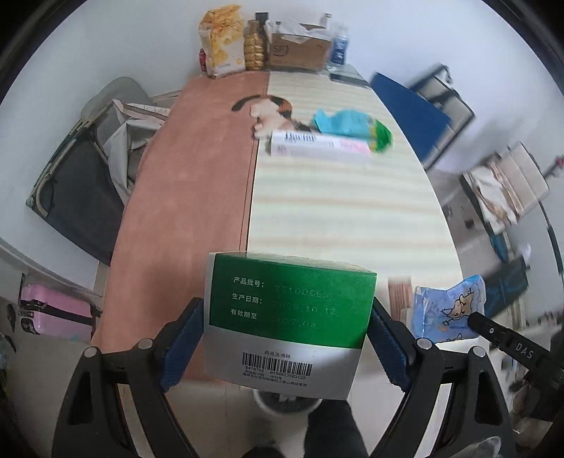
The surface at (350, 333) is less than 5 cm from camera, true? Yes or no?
No.
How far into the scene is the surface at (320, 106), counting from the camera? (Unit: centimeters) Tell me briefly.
Roughly 54.5 cm.
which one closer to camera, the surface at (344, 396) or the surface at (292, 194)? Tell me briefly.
the surface at (344, 396)
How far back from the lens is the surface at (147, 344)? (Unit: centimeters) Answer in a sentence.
It's about 6.8 cm away.
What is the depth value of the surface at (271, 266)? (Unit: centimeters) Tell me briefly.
Estimated at 10.0 cm.
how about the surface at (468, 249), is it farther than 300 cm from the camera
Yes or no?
No.
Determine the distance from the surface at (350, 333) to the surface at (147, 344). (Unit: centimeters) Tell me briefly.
roughly 9.2 cm
